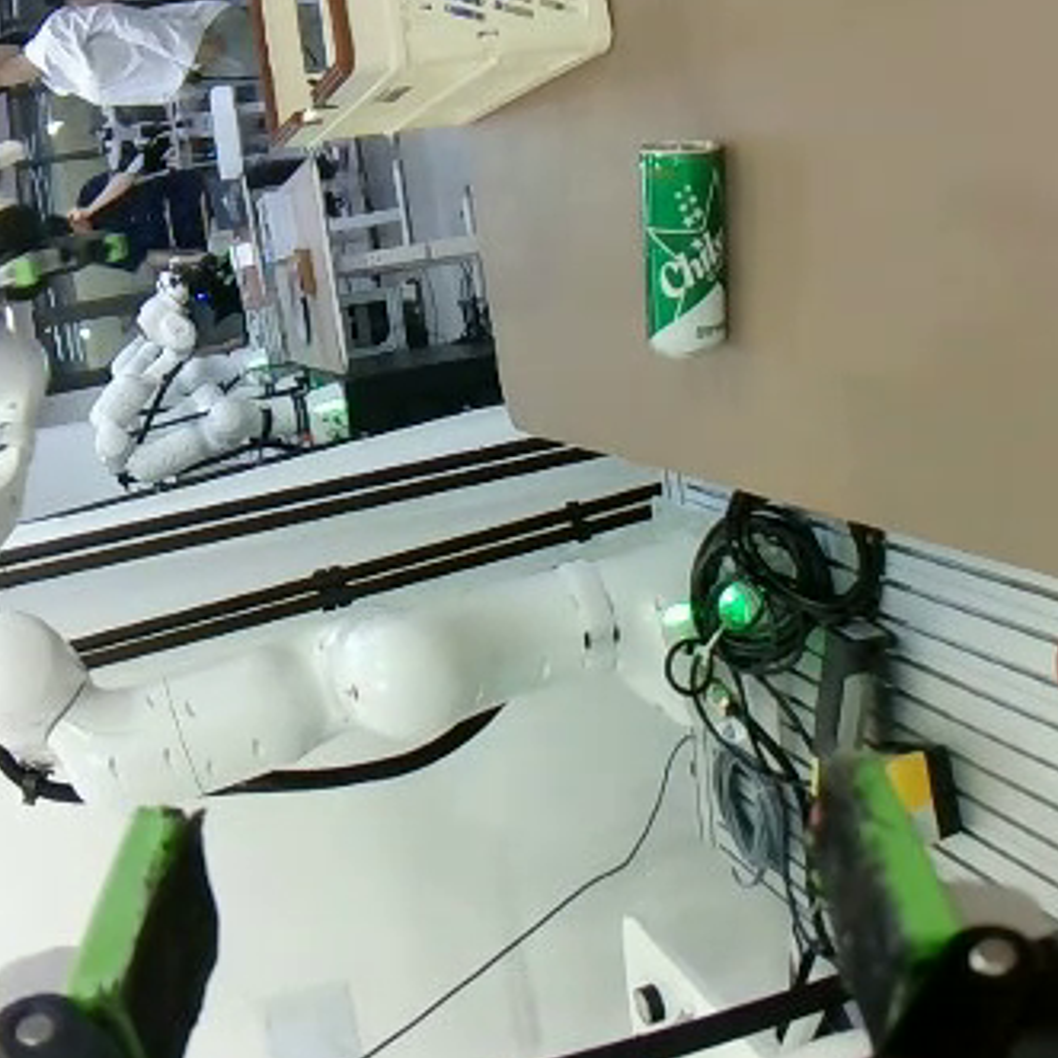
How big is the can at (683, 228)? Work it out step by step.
Real size ≈ 13.8 cm
Edge pixels: (680, 141), (689, 355)
Apparent size = √((689 - 680)² + (355 - 141)²) = 214 px
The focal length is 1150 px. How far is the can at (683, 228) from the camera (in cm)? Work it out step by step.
Distance = focal length × real size / apparent size = 1150 × 13.8 / 214 = 74.2 cm
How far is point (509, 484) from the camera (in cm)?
179.9
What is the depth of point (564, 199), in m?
0.96
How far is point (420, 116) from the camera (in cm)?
100.8
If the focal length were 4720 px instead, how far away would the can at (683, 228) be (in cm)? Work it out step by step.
Distance = focal length × real size / apparent size = 4720 × 13.8 / 214 = 304.4 cm
